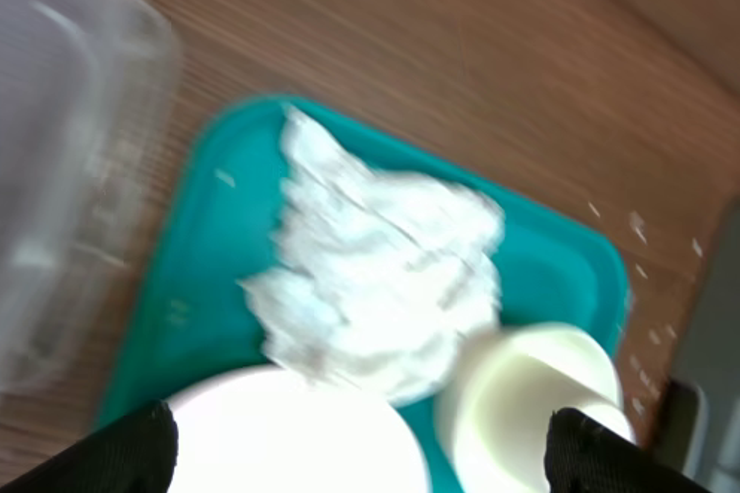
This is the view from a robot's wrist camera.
Operator: Along the approach vector, what's the offset from the TCP to the white napkin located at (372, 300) in cm? No need to be exact.
Robot: 15
